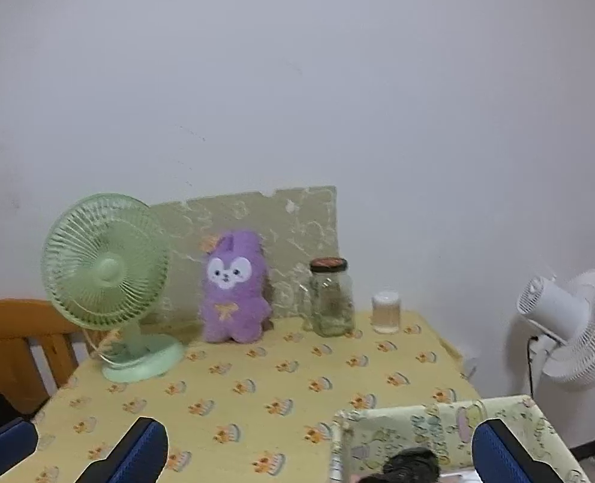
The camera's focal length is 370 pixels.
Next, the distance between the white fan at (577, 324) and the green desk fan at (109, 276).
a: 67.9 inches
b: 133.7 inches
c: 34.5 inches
c
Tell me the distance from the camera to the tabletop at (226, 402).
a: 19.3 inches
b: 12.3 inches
a
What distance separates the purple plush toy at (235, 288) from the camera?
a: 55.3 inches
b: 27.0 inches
b
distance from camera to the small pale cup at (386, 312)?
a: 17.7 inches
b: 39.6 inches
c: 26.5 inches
c
